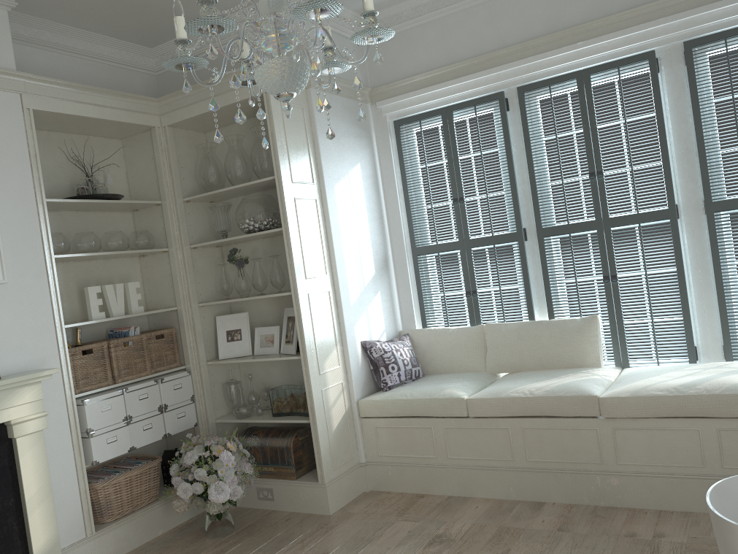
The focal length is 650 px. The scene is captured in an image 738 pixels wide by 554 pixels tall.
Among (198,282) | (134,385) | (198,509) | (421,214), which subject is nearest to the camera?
(198,509)

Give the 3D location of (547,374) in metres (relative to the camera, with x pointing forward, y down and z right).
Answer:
(4.09, 0.62, 1.13)

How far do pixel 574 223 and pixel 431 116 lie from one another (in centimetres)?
129

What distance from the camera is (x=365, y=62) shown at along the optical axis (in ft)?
16.2

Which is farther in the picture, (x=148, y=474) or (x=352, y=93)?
(x=352, y=93)

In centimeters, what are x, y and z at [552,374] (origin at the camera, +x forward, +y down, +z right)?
(406, 61, 115)

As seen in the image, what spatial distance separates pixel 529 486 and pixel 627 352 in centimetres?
109

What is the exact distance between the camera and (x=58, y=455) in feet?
11.7

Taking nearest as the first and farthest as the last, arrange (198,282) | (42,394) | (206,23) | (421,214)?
(206,23)
(42,394)
(198,282)
(421,214)

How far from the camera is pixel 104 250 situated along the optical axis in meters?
4.18

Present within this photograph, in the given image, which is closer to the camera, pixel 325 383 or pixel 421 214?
pixel 325 383

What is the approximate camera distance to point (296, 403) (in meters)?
4.25

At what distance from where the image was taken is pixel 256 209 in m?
4.19

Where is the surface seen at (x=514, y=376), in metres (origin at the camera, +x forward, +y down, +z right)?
(4.24, 0.65, 0.95)

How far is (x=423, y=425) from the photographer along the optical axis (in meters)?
4.09

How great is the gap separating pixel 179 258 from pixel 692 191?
10.9ft

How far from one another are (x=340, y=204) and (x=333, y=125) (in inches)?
21.9

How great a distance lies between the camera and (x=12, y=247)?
3.47 metres

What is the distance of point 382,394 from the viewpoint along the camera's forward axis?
14.1 feet

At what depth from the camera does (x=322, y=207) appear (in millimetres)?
4292

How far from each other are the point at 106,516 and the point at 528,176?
3.43 meters

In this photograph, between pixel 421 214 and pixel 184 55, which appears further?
pixel 421 214

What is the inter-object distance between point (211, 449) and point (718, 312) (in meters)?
3.14
